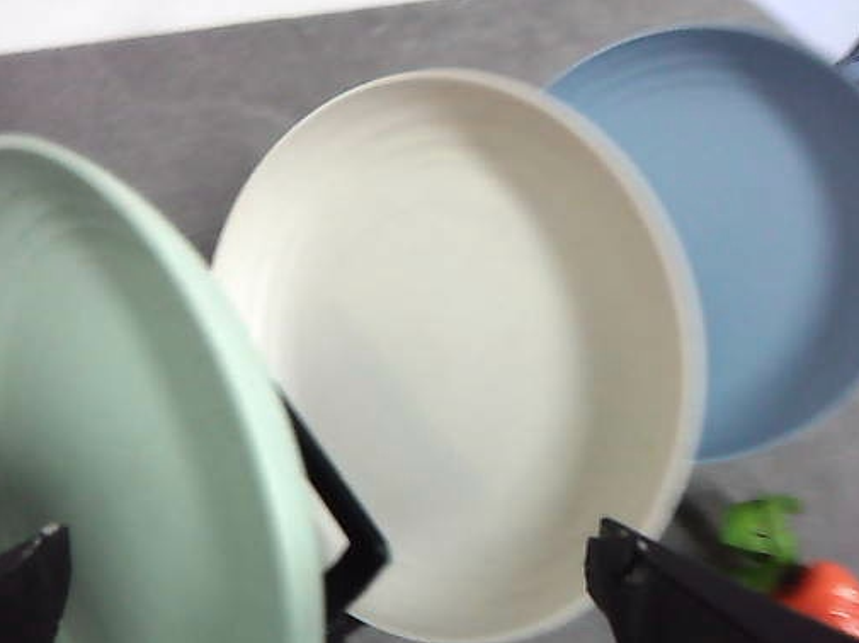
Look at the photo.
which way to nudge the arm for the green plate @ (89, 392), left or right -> left
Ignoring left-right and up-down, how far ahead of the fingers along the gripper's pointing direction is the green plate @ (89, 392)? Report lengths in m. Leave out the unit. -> 0.083
